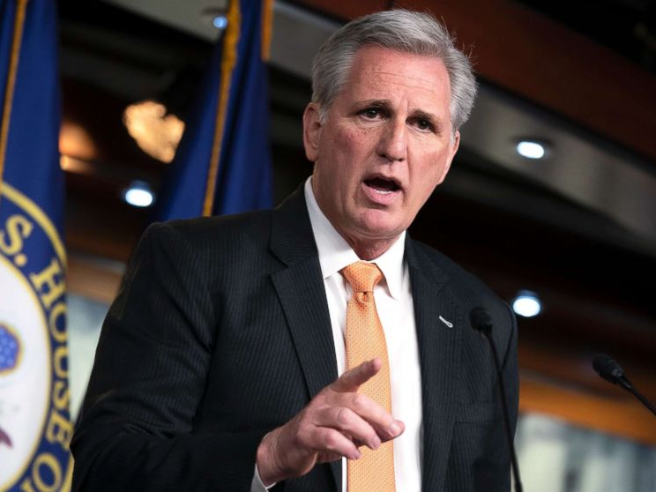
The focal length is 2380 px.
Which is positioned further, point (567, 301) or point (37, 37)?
point (567, 301)

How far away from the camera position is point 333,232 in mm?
4162

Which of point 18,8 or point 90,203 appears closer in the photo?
point 18,8

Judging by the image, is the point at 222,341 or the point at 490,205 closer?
the point at 222,341

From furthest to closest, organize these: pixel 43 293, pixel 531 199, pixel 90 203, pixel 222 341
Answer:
pixel 531 199
pixel 90 203
pixel 43 293
pixel 222 341

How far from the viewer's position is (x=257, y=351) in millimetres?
3708

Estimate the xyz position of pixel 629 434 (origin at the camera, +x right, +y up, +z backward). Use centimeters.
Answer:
(205, -128, -1621)

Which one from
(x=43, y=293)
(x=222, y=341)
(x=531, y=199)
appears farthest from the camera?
(x=531, y=199)

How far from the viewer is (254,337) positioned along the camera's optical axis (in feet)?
12.2

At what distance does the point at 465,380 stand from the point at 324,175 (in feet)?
1.47

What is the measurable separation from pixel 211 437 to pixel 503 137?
657cm

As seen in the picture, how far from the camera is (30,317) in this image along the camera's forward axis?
6.57 meters

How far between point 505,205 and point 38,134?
7.75 meters

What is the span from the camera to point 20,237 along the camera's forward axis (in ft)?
21.7

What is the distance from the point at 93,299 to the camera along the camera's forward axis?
38.8 feet

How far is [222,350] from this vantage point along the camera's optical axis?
12.2 feet

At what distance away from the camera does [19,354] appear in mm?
6533

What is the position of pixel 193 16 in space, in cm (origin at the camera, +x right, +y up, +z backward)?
(-47, 81, -837)

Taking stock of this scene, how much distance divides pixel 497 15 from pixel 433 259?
4491mm

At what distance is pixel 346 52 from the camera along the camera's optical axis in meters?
4.24

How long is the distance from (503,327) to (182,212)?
2.78 meters

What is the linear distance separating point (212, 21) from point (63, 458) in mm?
2253

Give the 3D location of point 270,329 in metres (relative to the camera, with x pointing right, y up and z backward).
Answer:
(-0.09, -0.13, -3.76)
